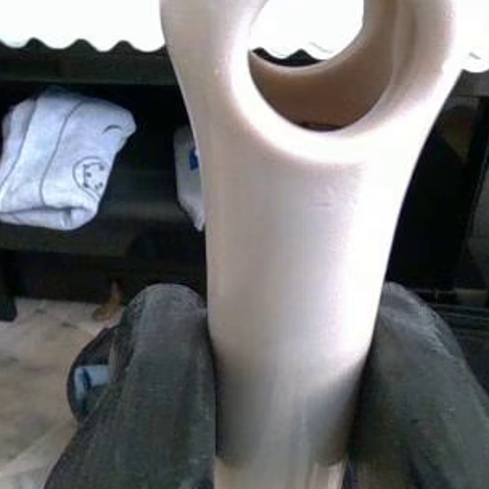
Prompt: How wide is the white garment seen at 66,137, so I know how far to open the claw (cm)?
Response: Around 14.6 cm across.

